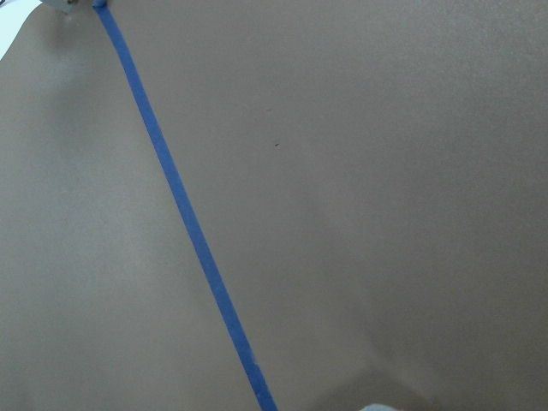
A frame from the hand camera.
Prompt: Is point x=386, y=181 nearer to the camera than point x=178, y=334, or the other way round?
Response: Point x=386, y=181

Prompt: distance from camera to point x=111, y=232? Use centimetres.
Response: 28.4 centimeters

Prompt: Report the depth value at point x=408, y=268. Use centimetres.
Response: 19.2 centimeters

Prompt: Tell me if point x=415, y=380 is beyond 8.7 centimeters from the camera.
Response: Yes

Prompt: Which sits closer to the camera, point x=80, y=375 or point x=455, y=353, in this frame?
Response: Point x=455, y=353

